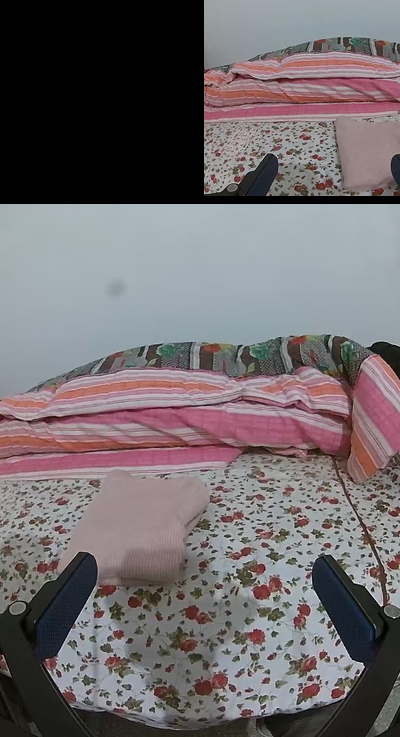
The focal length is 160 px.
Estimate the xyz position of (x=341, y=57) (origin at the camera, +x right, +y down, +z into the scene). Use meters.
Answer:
(0.165, -0.178, 0.633)

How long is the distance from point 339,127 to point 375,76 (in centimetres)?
26.8

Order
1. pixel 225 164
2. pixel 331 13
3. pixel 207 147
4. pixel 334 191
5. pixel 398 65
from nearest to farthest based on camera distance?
pixel 334 191, pixel 225 164, pixel 207 147, pixel 398 65, pixel 331 13

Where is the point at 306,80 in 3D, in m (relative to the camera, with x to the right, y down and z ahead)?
(0.019, -0.073, 0.631)

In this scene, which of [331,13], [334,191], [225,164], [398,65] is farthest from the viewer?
[331,13]

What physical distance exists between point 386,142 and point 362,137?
0.08 m

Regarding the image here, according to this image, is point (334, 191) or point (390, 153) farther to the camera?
point (390, 153)

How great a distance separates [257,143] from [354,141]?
1.034 feet

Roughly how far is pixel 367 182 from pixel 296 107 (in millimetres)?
435

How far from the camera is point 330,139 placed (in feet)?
1.56

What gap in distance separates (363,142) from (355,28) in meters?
0.61

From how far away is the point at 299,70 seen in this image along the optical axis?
0.62m

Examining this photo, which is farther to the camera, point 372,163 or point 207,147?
point 207,147

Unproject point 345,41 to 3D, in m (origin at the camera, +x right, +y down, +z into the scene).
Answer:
(0.201, -0.285, 0.708)

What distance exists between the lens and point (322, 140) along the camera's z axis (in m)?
0.47

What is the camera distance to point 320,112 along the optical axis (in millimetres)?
612

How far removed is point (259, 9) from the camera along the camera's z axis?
0.84m

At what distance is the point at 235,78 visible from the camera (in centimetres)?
72.9

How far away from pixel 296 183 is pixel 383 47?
716mm

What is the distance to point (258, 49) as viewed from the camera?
94.7 centimetres

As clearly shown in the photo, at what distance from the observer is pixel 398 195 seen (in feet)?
0.78

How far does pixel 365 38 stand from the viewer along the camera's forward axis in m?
0.70

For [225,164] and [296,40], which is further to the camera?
[296,40]
